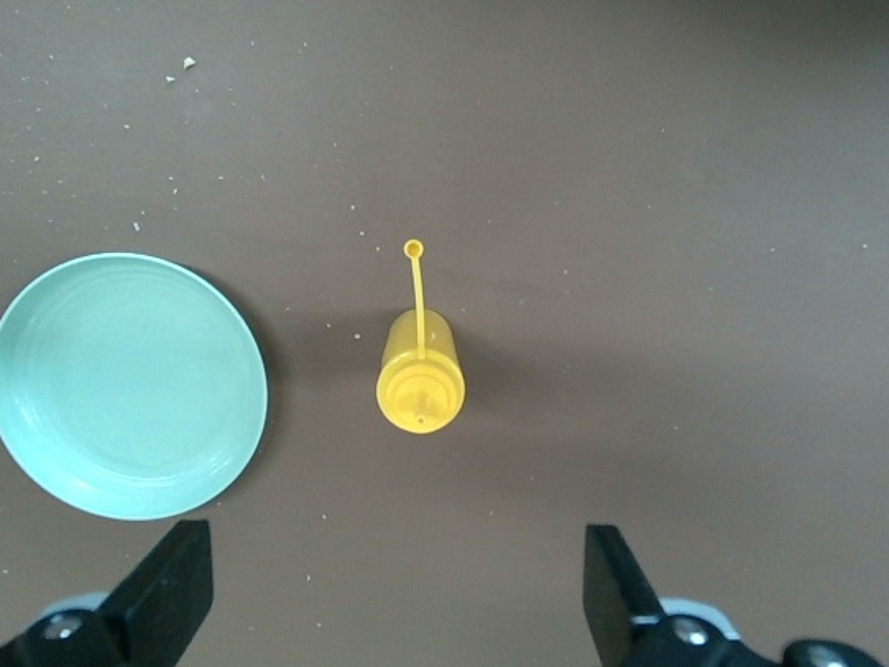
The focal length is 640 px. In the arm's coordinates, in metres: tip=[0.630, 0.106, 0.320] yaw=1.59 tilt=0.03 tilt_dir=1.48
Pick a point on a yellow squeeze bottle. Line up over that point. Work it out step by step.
Yellow squeeze bottle: at (421, 381)
Going straight down, the gripper lands at: (412, 381)
Gap right in the image ~ 0.004 m
Gap up in the image ~ 0.000 m
Image right, in the arm's axes = (cos(yaw), sin(yaw)) = (cos(1.59), sin(1.59)) = (-0.019, 1.000)
Image up, in the arm's axes = (-sin(yaw), cos(yaw)) = (-1.000, -0.019)
Move = gap right * image right + gap up * image up = 0.004 * (-0.019, 1.000) + 0.000 * (-1.000, -0.019) = (0.000, 0.004) m
Target = tip + move = (0.630, 0.106) + (0.000, 0.004) = (0.630, 0.110) m
Distance to move = sqrt(0.000**2 + 0.004**2) = 0.004 m
Lined up before the move (within 0.02 m)? 0.004 < 0.02, so yes
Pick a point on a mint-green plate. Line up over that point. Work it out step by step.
Mint-green plate: at (125, 377)
Going straight down, the gripper lands at: (412, 381)
Gap right in the image ~ -0.217 m
Gap up in the image ~ -0.027 m
Image right, in the arm's axes = (cos(yaw), sin(yaw)) = (cos(1.59), sin(1.59)) = (-0.019, 1.000)
Image up, in the arm's axes = (-sin(yaw), cos(yaw)) = (-1.000, -0.019)
Move = gap right * image right + gap up * image up = -0.217 * (-0.019, 1.000) + (-0.027) * (-1.000, -0.019) = (0.031, -0.216) m
Target = tip + move = (0.630, 0.106) + (0.031, -0.216) = (0.661, -0.110) m
Distance to move = sqrt(0.031**2 + (-0.216)**2) = 0.218 m
Lined up before the move (within 0.02 m)? 0.218 >= 0.02, so no
